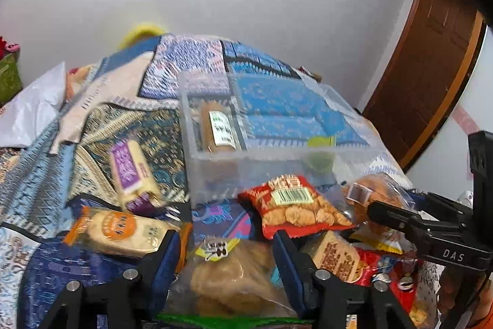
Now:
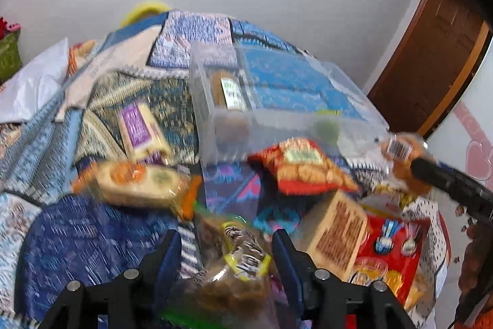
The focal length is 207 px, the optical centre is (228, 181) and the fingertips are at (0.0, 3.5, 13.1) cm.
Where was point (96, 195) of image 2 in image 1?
[89, 247]
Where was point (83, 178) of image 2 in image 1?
[77, 231]
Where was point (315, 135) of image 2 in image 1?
[308, 164]
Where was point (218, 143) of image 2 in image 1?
[207, 182]
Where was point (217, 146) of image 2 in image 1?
[206, 186]
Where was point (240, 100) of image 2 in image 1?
[230, 134]
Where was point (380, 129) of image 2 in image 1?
[378, 153]
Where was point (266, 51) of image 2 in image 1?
[259, 76]
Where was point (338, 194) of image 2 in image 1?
[328, 235]
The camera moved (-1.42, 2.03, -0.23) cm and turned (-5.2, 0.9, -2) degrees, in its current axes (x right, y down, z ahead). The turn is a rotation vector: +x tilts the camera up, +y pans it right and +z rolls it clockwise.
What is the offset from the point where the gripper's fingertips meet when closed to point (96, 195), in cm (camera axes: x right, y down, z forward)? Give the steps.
Same point in image 1: (89, 247)
Lens distortion: too large to triangulate
Depth by eye ≈ 14.6 cm
Right of the camera ≈ -10.9 cm
Down from the camera ≈ 1.1 cm
From the fingertips = (right, down, depth) - fingertips = (-10.9, 1.1, 14.6) - (0.0, 3.5, 13.1) = (-10.9, -2.4, 1.5) cm
Between the fingers? no
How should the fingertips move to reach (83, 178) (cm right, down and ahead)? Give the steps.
Same point in image 1: (77, 231)
Lens distortion: too large to triangulate
Depth by eye ≈ 14.1 cm
Right of the camera ≈ -12.0 cm
Down from the camera ≈ -0.3 cm
From the fingertips = (right, down, depth) - fingertips = (-12.0, -0.3, 14.1) - (0.0, 3.5, 13.1) = (-12.0, -3.8, 1.0) cm
Between the fingers? no
